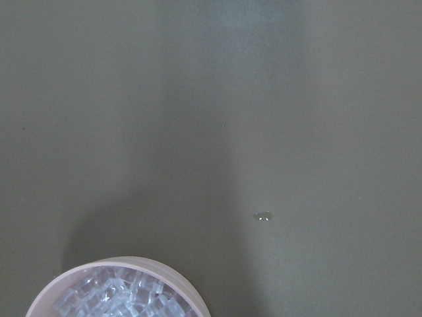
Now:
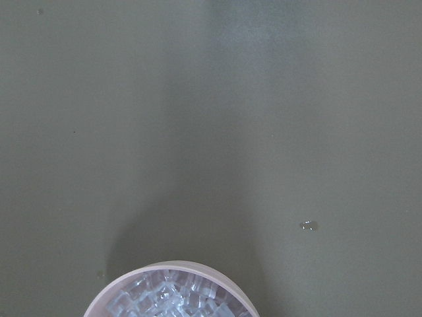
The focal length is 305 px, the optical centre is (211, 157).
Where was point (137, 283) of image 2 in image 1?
[88, 281]
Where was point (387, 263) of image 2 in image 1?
[340, 253]
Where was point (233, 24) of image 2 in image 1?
[183, 13]
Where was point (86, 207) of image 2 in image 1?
[39, 205]
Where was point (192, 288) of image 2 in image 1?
[139, 285]
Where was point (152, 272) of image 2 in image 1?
[100, 269]
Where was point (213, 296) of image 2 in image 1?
[160, 292]
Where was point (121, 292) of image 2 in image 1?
[70, 291]
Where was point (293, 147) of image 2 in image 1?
[246, 139]
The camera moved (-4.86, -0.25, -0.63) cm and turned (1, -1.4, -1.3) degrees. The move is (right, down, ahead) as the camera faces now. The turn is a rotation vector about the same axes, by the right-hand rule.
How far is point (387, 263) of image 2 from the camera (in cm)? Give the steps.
Match in image 1: (340, 253)
Lens distortion: small
With the camera's turn undone = (340, 253) rotated by (-1, 1.4, 1.3) degrees = (347, 263)
Disparity in x = 347 - 387 = -40 px
Pixels from centre = 347 - 211 = 136 px
Depth = (focal length * move right - pixels from centre * move ahead) / disparity = (305 * (-4.86) - 136 * (-0.63)) / (-40) = (-1482.3 - (-85.68)) / (-40) = -1396.62 / (-40) = 34.9 cm
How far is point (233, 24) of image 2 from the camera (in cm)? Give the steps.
Match in image 1: (183, 13)
Lens distortion: small
With the camera's turn undone = (183, 13) rotated by (-1, 1.4, 1.3) degrees = (194, 19)
Disparity in x = 194 - 233 = -39 px
Pixels from centre = 194 - 211 = -17 px
Depth = (focal length * move right - pixels from centre * move ahead) / disparity = (305 * (-4.86) - (-17) * (-0.63)) / (-39) = (-1482.3 - 10.71) / (-39) = -1493.01 / (-39) = 38.3 cm
